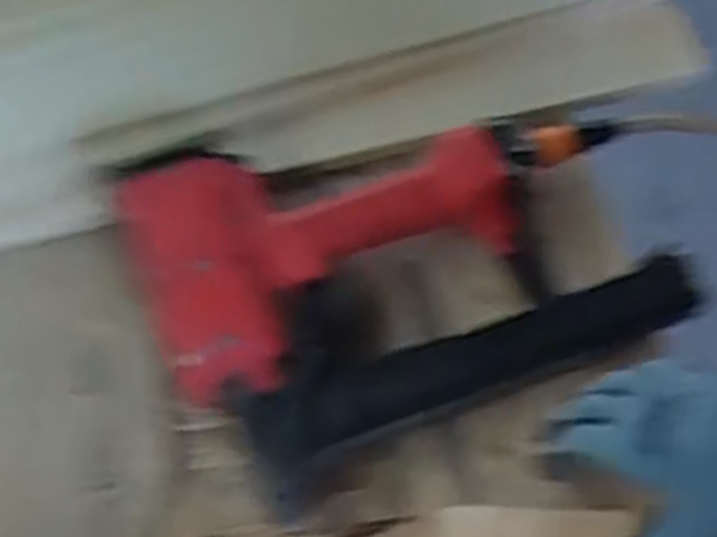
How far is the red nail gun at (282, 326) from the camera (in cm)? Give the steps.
Edges: (167, 363), (617, 131)
True span ≈ 32.0 cm
Apparent span = sqrt((617 - 167)^2 + (363 - 131)^2) = 506 px
Focal length ≈ 1000 px
Distance = focal length * true span / apparent span = 1000 * 32.0 / 506 = 63.2 cm
